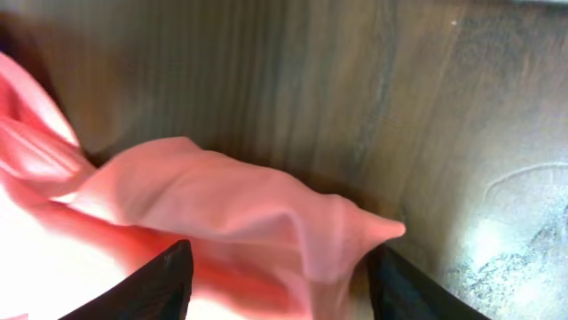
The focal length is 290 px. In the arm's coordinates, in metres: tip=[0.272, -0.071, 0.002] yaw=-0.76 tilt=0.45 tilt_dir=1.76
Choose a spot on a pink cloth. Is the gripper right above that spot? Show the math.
Pink cloth: at (280, 236)
Spot straight below the gripper: (280, 264)
Error right in the picture ≈ 0.002 m
Error up in the picture ≈ 0.011 m
Picture right, in the arm's axes = (cos(yaw), sin(yaw)) = (cos(-0.76), sin(-0.76)) = (0.725, -0.689)
Picture up, in the arm's axes = (-sin(yaw), cos(yaw)) = (0.689, 0.725)
Move = error right × picture right + error up × picture up = 0.002 × (0.725, -0.689) + 0.011 × (0.689, 0.725) = (0.009, 0.007) m
Target = tip + move = (0.272, -0.071) + (0.009, 0.007) = (0.281, -0.064) m
Distance to move = √(0.009² + 0.007²) = 0.011 m
Lined up (within 0.02 m)? 0.011 < 0.02, so yes
